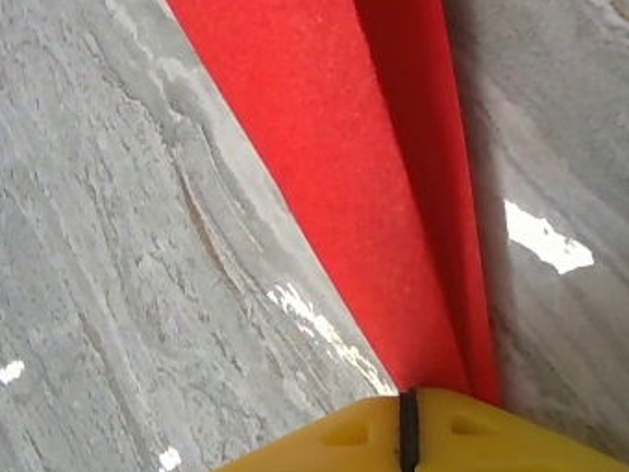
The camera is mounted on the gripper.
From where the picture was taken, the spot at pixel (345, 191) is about 9.4 cm away.
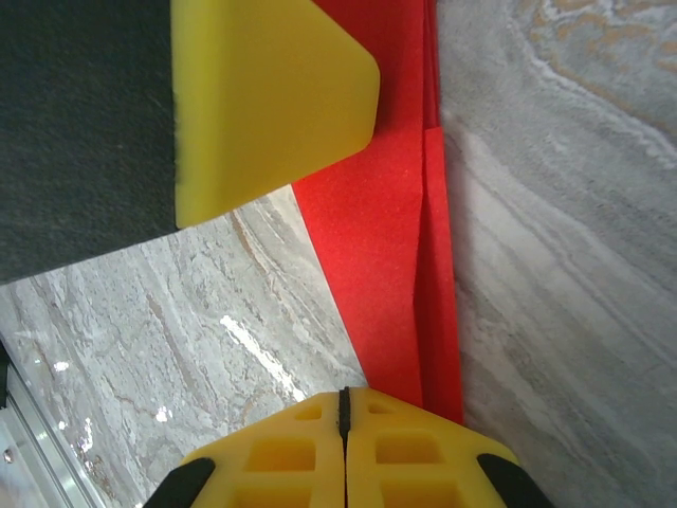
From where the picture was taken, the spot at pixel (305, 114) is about 6.0 cm away.
